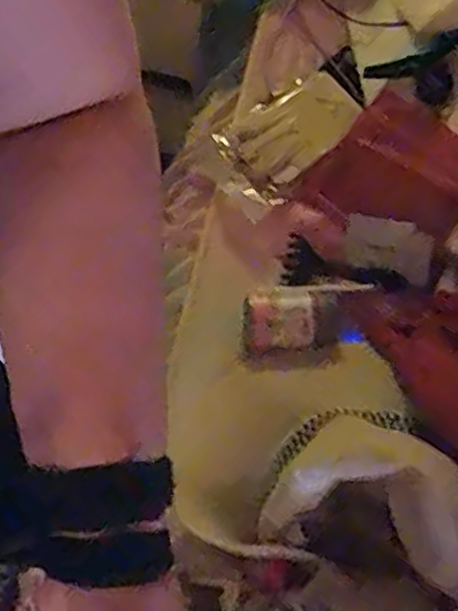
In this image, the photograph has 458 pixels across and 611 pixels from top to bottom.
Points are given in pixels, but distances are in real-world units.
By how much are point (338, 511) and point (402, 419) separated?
0.089 m

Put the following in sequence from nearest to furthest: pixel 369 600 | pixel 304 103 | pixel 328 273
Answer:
pixel 369 600, pixel 328 273, pixel 304 103

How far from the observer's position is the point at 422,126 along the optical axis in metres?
0.719

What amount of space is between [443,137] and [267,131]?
186 mm

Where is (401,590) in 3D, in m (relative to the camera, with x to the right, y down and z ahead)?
(0.133, 0.219, 0.550)

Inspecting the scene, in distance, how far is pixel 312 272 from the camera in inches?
27.27

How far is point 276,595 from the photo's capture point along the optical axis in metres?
0.570

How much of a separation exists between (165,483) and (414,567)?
0.330 meters

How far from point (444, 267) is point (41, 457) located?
48.5 cm

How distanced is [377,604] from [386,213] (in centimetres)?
36.3

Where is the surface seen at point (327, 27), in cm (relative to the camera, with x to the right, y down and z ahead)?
(11.7, -32.8, 79.5)

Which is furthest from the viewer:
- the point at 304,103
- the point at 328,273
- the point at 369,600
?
the point at 304,103

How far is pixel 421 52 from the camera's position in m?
0.740

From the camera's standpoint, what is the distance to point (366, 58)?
763 millimetres

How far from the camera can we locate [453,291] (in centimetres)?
64.9

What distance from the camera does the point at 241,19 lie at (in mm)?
800

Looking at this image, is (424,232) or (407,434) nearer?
(407,434)

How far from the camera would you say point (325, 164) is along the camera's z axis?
2.344 feet

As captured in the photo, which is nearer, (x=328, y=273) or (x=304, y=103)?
(x=328, y=273)

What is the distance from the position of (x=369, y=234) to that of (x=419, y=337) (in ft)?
0.405

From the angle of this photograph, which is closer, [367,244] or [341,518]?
[341,518]

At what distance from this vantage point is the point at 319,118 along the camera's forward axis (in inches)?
29.85

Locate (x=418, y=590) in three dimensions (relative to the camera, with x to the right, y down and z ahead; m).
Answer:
(0.145, 0.218, 0.548)
